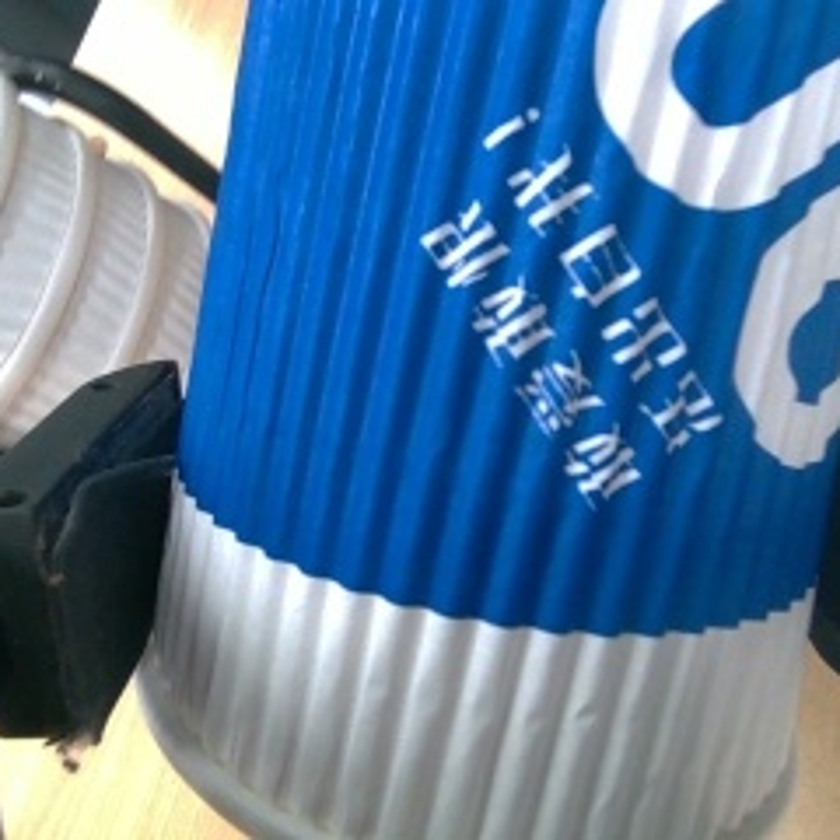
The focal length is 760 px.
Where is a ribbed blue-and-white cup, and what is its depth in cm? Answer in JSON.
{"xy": [519, 383], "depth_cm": 4.8}
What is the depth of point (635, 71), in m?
0.045
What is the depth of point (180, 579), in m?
0.063
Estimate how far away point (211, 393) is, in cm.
6.2
